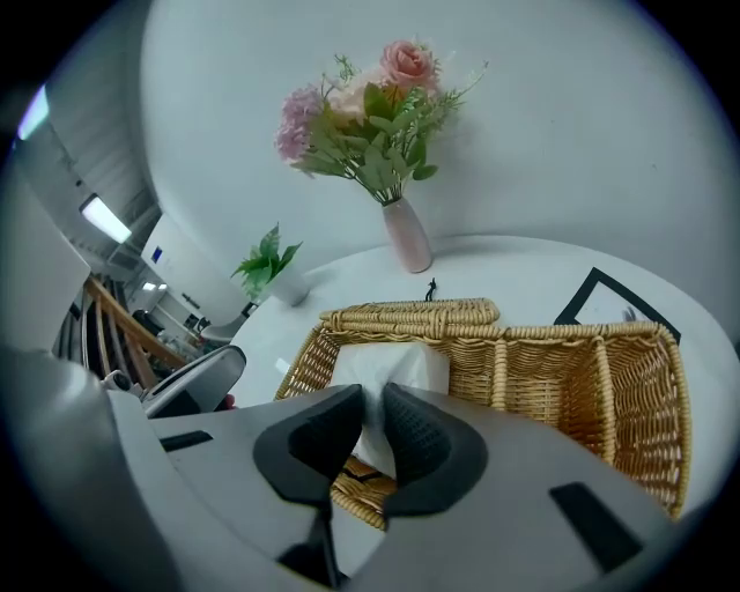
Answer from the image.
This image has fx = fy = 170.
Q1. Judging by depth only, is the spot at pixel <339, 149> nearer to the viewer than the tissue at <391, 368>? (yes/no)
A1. no

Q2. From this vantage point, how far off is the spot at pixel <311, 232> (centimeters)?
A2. 50.1

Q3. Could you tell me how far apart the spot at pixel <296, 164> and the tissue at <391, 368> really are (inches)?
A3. 10.1

